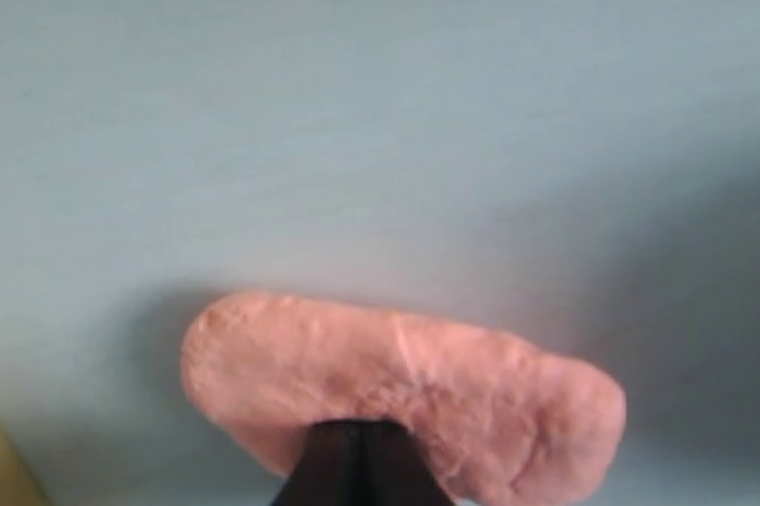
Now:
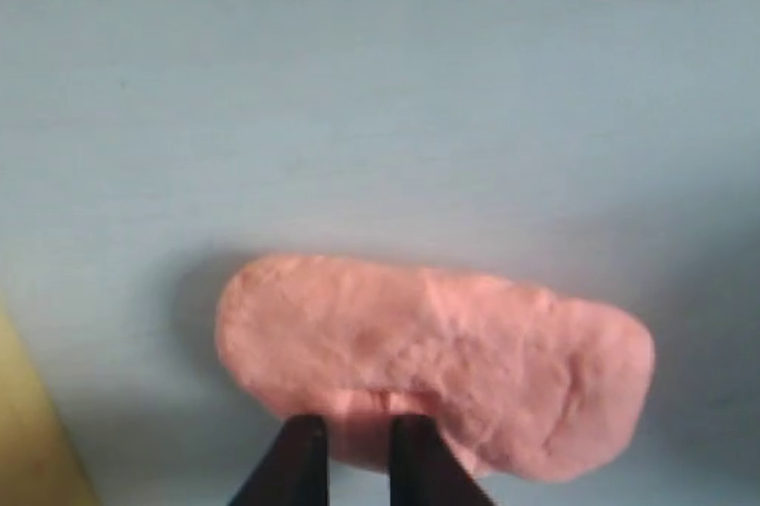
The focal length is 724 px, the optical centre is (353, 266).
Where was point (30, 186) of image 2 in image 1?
out of view
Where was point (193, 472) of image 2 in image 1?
[156, 488]
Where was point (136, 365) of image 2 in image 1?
[85, 386]
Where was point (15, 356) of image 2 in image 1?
out of view
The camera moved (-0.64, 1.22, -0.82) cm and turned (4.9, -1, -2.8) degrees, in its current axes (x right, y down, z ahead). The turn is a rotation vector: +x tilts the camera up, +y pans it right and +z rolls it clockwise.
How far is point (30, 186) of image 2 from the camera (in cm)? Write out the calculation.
In image 1: out of view, so can't triangulate
Depth by eye ≈ 13.2 cm
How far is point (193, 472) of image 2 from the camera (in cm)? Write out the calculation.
In image 1: (156, 488)
Lens distortion: small
Corrected for the turn = (156, 488) rotated by (-4.9, 1, 2.8) degrees = (151, 546)
Parallax in y = 546 - 472 = 74 px
Pixels from centre = 546 - 266 = 280 px
Depth = (focal length · move down - pixels from centre · move ahead) / parallax = (724 · 1.22 - 280 · (-0.82)) / 74 = (883.28 - (-229.6)) / 74 = 1112.88 / 74 = 15.0 cm
